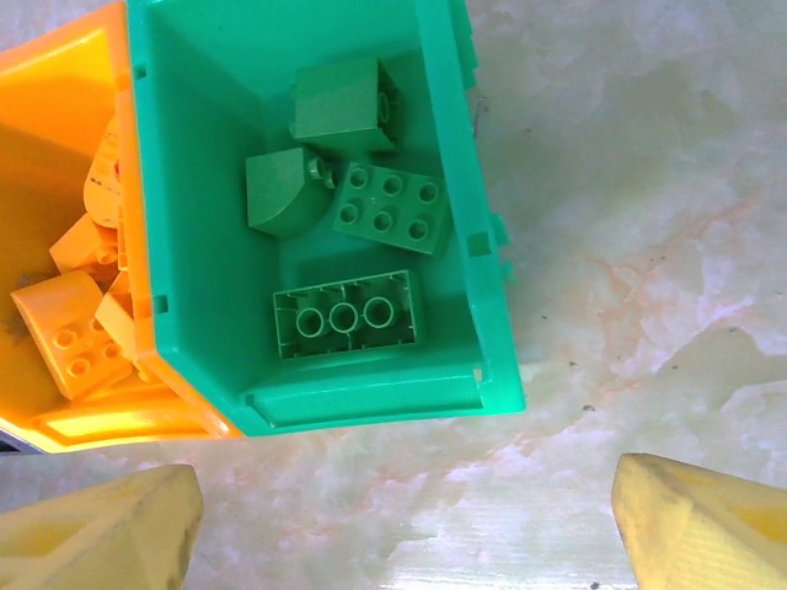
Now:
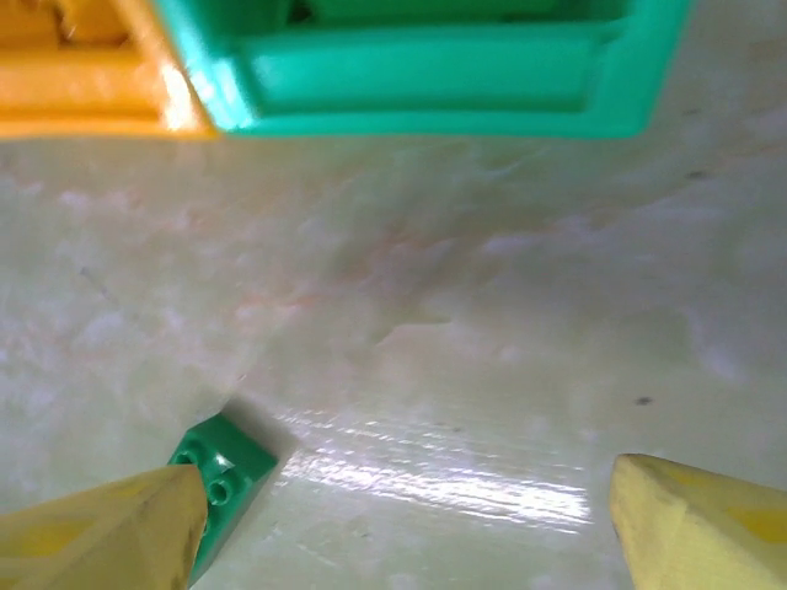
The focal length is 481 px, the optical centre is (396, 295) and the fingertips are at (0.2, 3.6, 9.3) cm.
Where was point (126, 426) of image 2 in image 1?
out of view
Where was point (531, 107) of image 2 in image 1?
[448, 407]
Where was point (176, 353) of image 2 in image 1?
[237, 582]
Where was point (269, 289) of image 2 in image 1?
[300, 523]
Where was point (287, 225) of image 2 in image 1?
[306, 473]
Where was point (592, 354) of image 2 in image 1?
[548, 551]
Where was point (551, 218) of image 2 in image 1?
[493, 449]
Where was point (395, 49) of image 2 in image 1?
[349, 389]
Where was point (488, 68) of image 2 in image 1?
[412, 391]
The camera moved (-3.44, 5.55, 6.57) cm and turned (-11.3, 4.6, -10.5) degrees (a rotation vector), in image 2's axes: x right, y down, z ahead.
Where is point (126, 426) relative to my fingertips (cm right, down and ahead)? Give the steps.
Same point in image 1: out of view, so can't triangulate
Depth by eye ≈ 20.2 cm
Right of the camera ≈ -11.5 cm
Down from the camera ≈ 5.6 cm
From the fingertips = (right, down, depth) − fingertips = (-11.5, 5.6, 20.2) − (0.2, 3.6, 9.3) = (-11.7, 2.0, 10.9) cm
Would the fingertips close on that exact spot? no
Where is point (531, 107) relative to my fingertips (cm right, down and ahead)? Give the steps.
Same point in image 1: (448, 407)
Lens distortion: small
Corrected for the turn = (448, 407) rotated by (11.3, -4.6, 10.5) degrees = (396, 314)
Disparity in y = 314 − 107 = 207 px
Pixels from centre = 314 − 295 = 19 px
Depth = (focal length × move down − pixels from centre × move ahead) ÷ disparity = (481 × 5.55 − 19 × 6.57) ÷ 207 = (2669.55 − 124.83) ÷ 207 = 2544.72 ÷ 207 = 12.3 cm
Right of the camera = (x − centre x) × depth ÷ focal length = (531 − 396) × 12.3 ÷ 481 = 3.5 cm
Down from the camera = (y − centre y) × depth ÷ focal length = (107 − 295) × 12.3 ÷ 481 = -4.8 cm
From the fingertips = (right, down, depth) − fingertips = (3.5, -4.8, 12.3) − (0.2, 3.6, 9.3) = (3.3, -8.4, 3.0) cm
Would the fingertips close on that exact spot? no
